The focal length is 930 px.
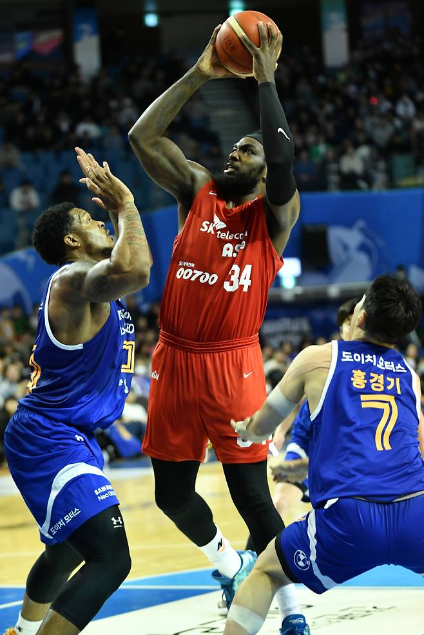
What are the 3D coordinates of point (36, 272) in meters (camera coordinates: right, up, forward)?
(-3.20, 0.82, 17.00)

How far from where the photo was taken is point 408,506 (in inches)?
141

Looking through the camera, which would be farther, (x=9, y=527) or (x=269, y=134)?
(x=9, y=527)

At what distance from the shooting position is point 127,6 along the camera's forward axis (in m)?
27.1

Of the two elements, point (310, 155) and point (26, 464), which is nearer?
point (26, 464)

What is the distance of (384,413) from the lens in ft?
12.1

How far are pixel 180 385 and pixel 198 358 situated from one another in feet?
0.55

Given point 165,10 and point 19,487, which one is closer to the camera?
point 19,487

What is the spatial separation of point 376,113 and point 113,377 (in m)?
20.0

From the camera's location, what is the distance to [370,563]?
3576 mm

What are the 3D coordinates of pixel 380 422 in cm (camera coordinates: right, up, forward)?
(66, -41, 368)

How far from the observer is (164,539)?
26.2ft

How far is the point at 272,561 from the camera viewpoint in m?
3.72

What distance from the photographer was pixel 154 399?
491 centimetres

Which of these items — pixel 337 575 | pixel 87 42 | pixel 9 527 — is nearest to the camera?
pixel 337 575

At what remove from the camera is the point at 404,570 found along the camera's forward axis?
20.8 feet

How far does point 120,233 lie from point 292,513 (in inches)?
213

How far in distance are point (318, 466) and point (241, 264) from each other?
1.40 meters

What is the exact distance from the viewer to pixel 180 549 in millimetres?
7535

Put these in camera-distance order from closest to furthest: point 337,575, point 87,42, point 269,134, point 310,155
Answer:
point 337,575 → point 269,134 → point 310,155 → point 87,42

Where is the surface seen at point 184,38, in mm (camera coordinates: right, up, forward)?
(-800, 8148, 27250)

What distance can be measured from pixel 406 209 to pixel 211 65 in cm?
1487

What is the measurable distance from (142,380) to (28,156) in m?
6.75
